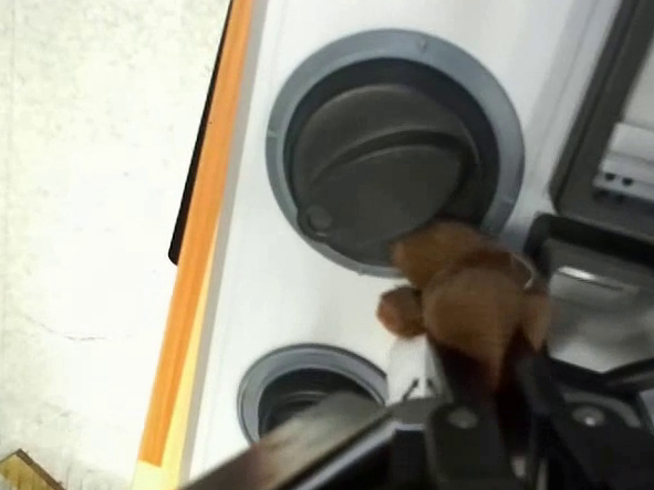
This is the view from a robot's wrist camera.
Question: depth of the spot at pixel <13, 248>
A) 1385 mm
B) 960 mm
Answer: B)

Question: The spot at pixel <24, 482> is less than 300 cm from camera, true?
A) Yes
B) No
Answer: A)

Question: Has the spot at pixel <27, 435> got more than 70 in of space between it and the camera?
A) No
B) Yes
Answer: A)

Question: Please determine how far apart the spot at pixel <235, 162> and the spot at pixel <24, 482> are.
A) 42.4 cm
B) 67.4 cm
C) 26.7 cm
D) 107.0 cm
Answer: D)

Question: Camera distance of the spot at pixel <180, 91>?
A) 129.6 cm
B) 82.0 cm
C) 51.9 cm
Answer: B)

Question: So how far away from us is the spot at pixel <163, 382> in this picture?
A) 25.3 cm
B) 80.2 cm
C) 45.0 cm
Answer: A)

